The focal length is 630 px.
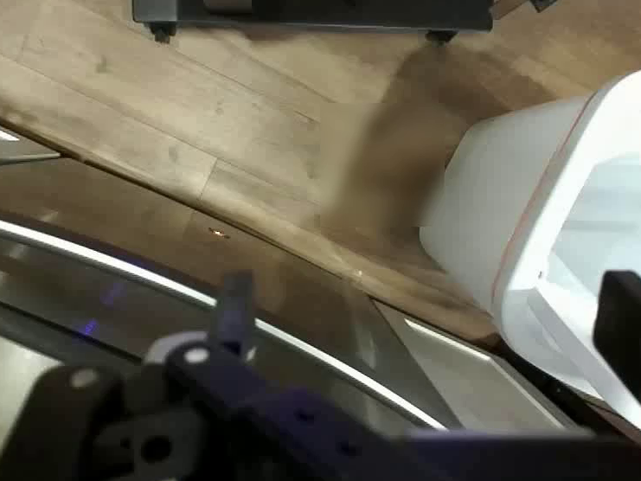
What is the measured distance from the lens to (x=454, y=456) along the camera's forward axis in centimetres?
9.3

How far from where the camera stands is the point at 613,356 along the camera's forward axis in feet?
0.503

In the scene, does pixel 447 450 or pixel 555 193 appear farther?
pixel 555 193

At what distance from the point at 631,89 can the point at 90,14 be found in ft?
3.321

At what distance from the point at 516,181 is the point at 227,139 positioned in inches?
25.14

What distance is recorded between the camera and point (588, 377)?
674mm

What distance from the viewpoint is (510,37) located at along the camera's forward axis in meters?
1.351

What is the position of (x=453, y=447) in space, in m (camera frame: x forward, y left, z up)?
(0.097, -0.020, -0.031)

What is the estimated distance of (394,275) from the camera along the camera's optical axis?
1.384 meters

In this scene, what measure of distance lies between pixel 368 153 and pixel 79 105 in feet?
1.976

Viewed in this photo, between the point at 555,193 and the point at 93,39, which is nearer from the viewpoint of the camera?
the point at 555,193

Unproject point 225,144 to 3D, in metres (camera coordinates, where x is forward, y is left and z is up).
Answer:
(1.313, 0.198, 0.200)

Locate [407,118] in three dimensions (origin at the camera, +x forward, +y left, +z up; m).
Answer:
(1.342, -0.182, 0.259)

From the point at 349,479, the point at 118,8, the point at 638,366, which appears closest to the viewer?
the point at 349,479

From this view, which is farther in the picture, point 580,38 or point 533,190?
point 580,38

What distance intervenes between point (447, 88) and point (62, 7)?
0.801 m

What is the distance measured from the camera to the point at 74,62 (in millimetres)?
1270

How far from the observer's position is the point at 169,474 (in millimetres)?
116

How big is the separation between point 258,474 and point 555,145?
2.601ft

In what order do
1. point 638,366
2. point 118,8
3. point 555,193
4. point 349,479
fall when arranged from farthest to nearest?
1. point 118,8
2. point 555,193
3. point 638,366
4. point 349,479

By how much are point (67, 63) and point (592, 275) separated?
1056 millimetres

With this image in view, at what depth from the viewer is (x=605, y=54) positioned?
1.383 metres

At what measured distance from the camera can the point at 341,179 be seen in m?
1.344
